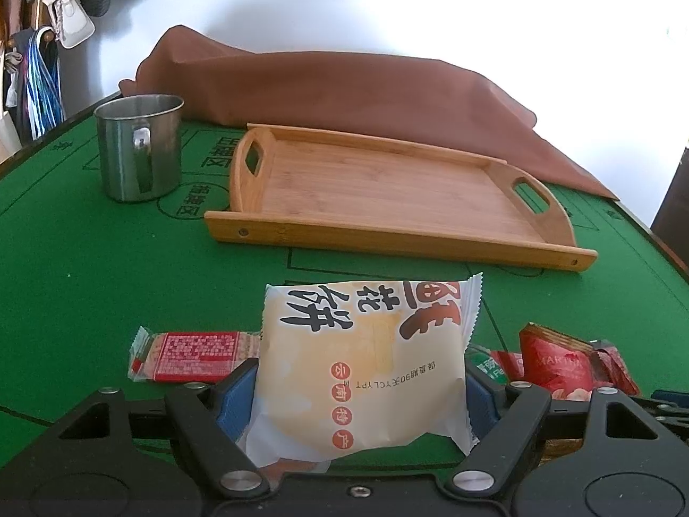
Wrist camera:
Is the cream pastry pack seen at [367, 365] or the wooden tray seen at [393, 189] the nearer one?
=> the cream pastry pack
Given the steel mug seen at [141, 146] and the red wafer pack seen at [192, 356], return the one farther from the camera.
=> the steel mug
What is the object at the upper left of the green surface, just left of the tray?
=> A metal mug
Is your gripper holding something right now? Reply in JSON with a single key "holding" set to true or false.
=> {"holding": true}
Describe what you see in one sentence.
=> A black gripper holds a packaged snack above a green mat, with a wooden tray, a metal mug and other wrapped snacks nearby and a brown cover draped at the back.
